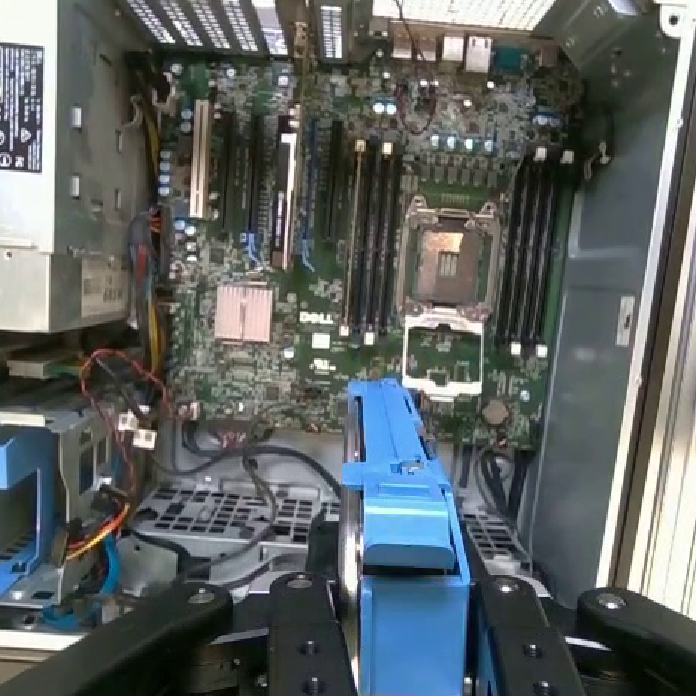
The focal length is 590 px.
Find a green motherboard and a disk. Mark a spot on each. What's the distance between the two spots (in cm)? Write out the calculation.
Green motherboard: at (372, 224), depth ≈ 46.5 cm
Disk: at (402, 584), depth ≈ 11.2 cm
Offset across the image ≈ 15.3 cm
Depth offset = 46.5 − 11.2 = 35.3 cm
Distance = √(offset across the image² + depth offset²) = √(15.3² + 35.3²) = 38.5 cm
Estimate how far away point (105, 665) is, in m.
0.09
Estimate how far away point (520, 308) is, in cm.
47.7
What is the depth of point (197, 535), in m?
0.43
